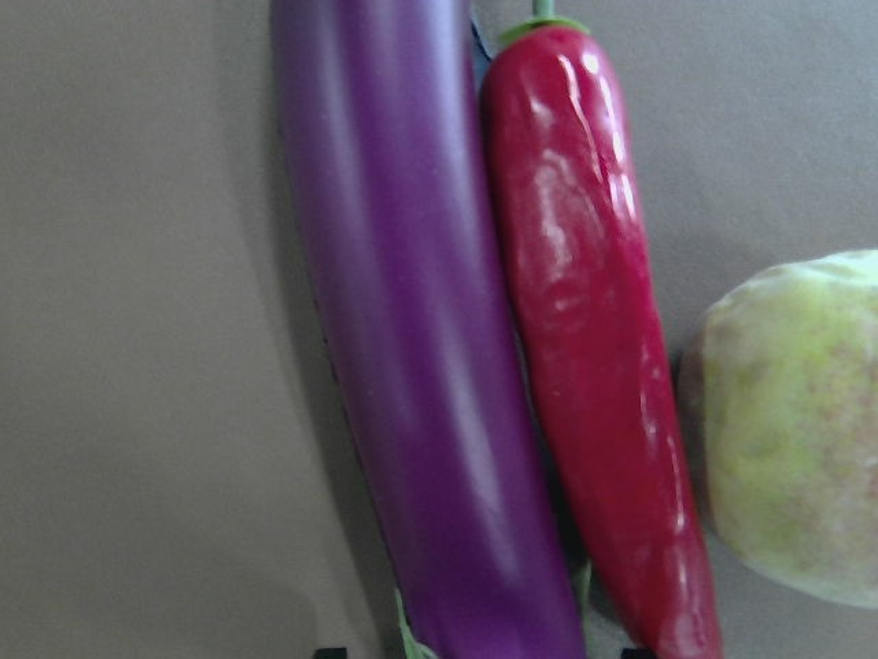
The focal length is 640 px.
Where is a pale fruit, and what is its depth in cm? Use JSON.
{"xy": [778, 371], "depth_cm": 12.6}
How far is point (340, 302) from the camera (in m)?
0.130
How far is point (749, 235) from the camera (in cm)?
17.8
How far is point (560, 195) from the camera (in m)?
0.132
